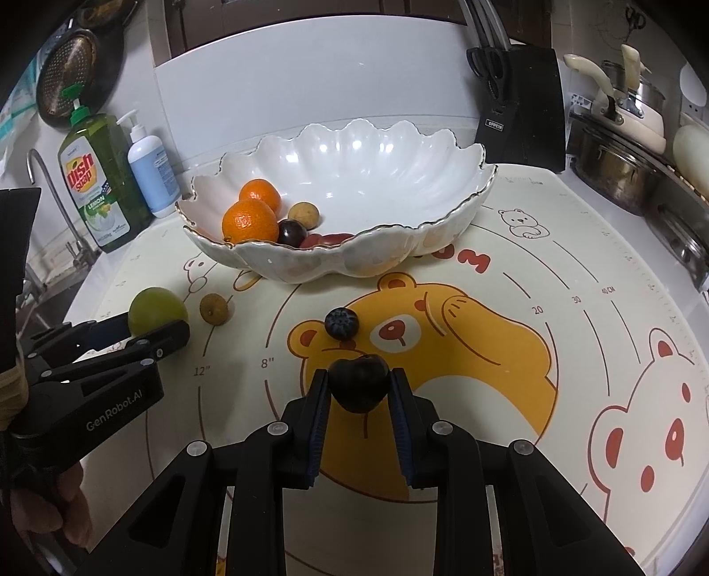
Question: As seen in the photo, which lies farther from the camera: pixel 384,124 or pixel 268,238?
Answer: Pixel 384,124.

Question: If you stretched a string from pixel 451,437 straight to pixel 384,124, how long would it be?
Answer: 44.9 cm.

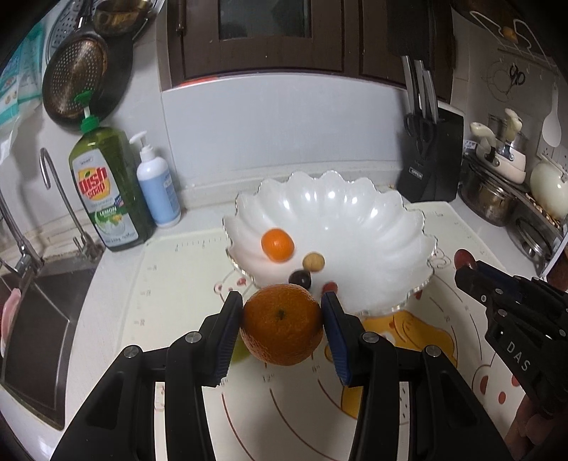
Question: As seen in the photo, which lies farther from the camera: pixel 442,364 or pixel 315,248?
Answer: Pixel 315,248.

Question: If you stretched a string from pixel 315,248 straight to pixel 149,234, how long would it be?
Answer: 30.2 cm.

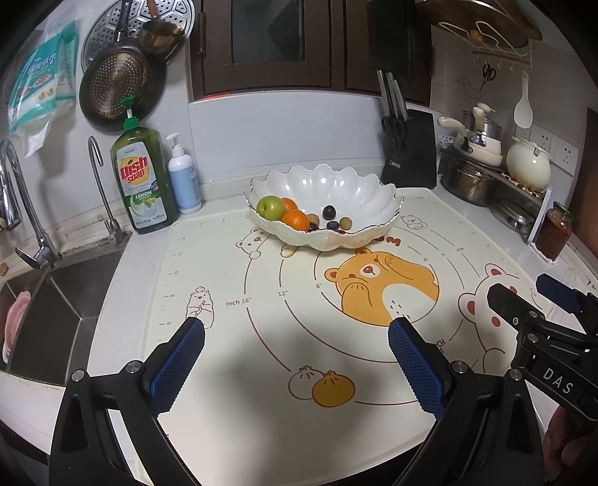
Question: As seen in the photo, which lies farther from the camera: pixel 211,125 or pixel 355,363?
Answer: Pixel 211,125.

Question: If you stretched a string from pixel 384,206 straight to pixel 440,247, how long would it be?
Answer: 13.6 cm.

